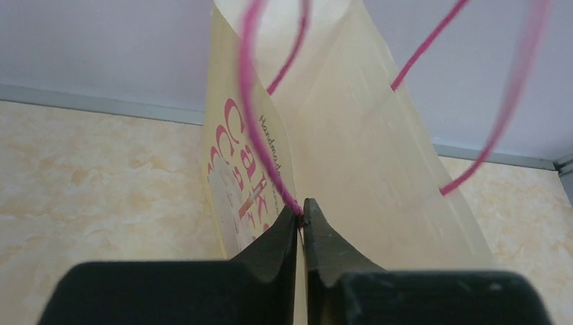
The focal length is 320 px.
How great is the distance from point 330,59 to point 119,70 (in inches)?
11.16

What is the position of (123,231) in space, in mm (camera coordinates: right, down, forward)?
(-186, 79, 372)

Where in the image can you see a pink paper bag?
(337, 135)

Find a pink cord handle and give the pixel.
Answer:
(247, 95)

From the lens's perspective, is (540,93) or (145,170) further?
(540,93)

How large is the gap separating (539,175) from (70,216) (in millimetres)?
796

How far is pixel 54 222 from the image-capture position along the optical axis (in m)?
0.36

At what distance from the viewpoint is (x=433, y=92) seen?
447 mm

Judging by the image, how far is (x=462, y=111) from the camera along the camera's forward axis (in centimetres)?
49.0

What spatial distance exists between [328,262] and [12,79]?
1.630 feet

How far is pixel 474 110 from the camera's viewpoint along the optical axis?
488 mm

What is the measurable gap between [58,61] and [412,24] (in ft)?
1.34

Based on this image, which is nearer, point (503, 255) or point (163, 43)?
point (163, 43)

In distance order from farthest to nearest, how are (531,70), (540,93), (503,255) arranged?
1. (503,255)
2. (540,93)
3. (531,70)

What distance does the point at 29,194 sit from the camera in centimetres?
36.4

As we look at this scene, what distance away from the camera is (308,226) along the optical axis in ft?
0.35

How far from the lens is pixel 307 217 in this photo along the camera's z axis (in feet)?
0.39

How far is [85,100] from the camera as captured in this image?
431 millimetres

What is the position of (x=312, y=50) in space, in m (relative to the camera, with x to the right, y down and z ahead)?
(0.020, -0.086, 0.247)
